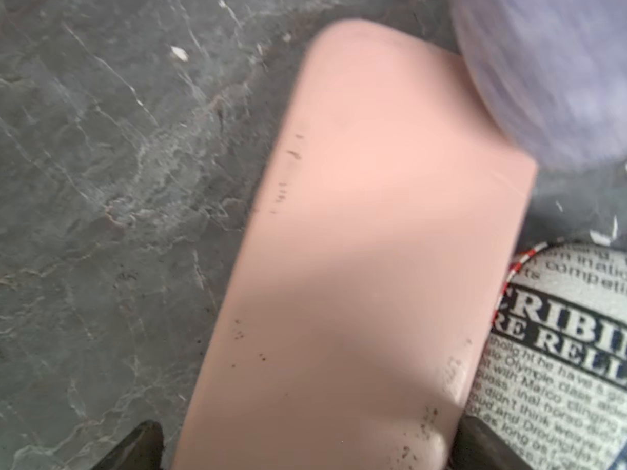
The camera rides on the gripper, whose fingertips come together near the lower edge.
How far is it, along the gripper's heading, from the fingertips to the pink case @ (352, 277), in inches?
roughly 0.5 inches
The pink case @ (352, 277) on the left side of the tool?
nope
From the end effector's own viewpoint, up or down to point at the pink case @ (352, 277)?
up
